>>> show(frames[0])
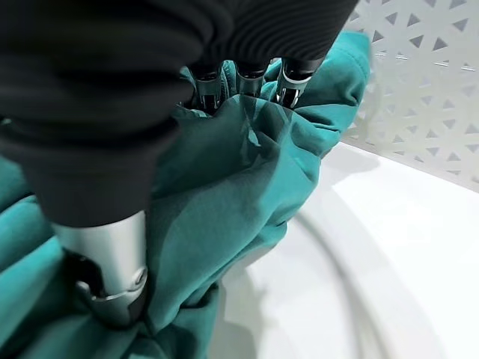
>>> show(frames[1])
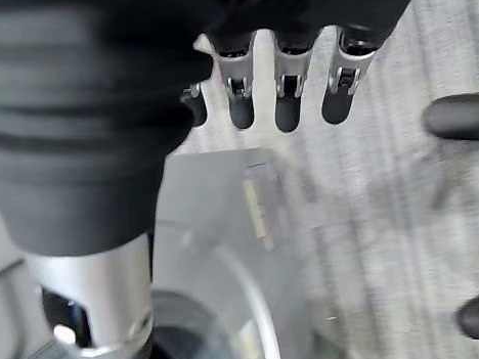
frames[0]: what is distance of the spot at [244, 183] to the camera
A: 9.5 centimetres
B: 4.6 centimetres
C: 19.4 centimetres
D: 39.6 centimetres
A: 9.5 centimetres
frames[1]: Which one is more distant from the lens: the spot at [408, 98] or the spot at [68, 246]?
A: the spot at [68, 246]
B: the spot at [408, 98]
B: the spot at [408, 98]
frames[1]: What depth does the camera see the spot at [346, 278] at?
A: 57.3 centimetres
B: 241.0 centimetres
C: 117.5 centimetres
A: 57.3 centimetres
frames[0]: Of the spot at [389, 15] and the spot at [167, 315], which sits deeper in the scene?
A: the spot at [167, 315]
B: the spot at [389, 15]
B: the spot at [389, 15]
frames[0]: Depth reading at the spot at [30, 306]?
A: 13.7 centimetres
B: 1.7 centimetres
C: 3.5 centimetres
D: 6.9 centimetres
D: 6.9 centimetres
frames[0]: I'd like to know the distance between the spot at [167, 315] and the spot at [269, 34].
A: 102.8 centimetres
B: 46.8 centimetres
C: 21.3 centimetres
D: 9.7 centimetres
D: 9.7 centimetres
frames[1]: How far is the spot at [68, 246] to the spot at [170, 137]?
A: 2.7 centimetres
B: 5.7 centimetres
A: 2.7 centimetres
